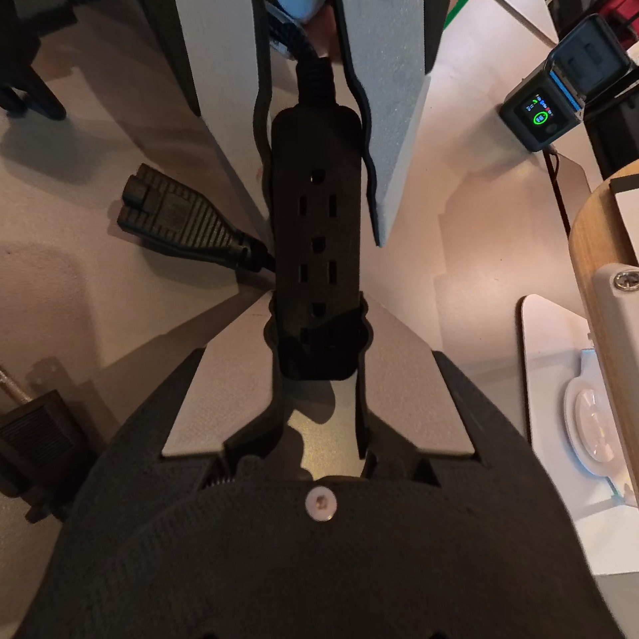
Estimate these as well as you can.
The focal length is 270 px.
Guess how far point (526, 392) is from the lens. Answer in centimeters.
23.0 cm
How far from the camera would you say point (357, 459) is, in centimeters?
15.3 cm
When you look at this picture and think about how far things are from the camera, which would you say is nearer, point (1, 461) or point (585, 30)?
Point (1, 461)
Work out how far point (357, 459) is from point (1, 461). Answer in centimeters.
14.4 cm
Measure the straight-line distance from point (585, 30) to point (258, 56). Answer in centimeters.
42.5 cm
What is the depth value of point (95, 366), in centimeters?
11.4 cm
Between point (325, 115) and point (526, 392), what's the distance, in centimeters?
25.7 cm
